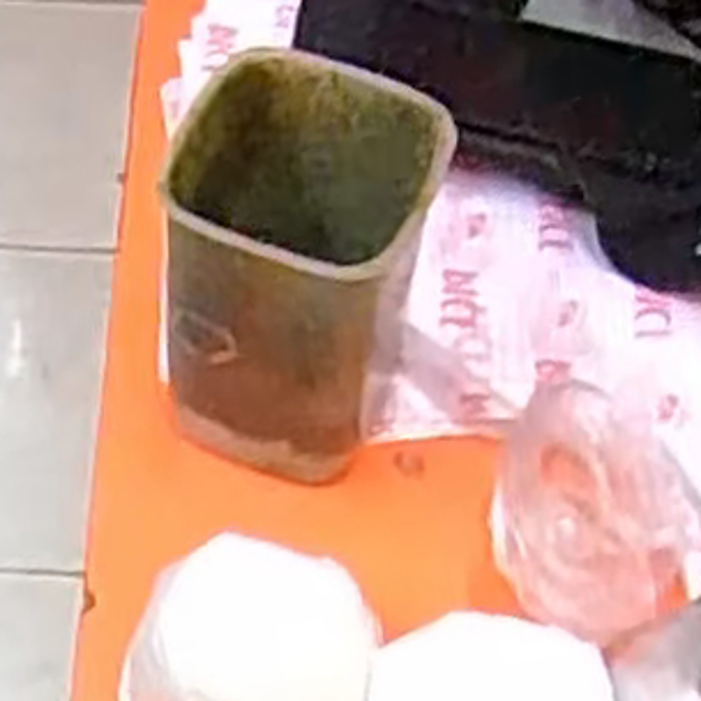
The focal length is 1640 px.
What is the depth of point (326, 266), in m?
0.608
